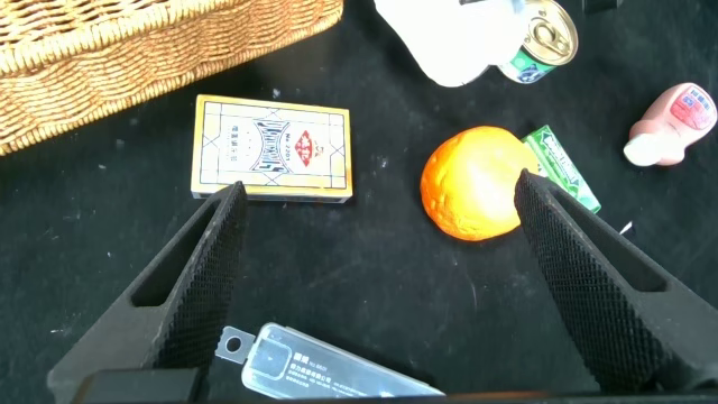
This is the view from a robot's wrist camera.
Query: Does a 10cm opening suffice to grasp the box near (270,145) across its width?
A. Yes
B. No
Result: A
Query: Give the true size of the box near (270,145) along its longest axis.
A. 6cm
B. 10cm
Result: B
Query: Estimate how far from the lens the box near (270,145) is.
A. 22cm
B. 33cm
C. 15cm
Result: A
